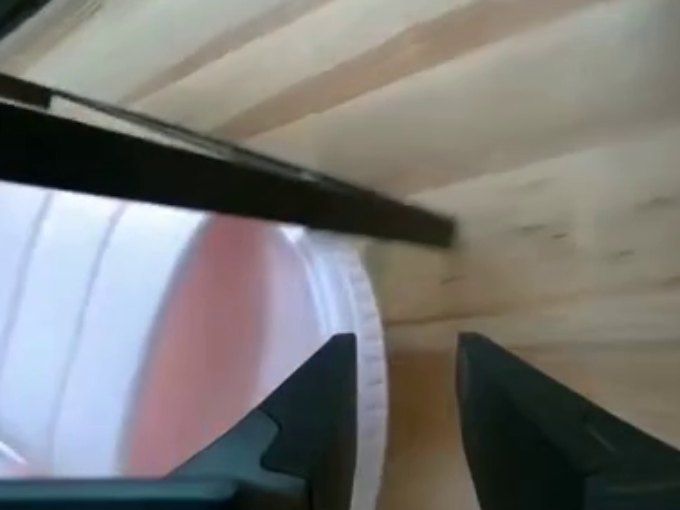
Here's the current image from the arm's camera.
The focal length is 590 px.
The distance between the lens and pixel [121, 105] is 32 centimetres.
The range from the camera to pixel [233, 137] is 27 centimetres.
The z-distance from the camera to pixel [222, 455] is 6 centimetres.
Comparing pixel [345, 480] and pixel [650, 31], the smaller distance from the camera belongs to pixel [345, 480].
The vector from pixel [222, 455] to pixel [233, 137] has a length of 22 centimetres.
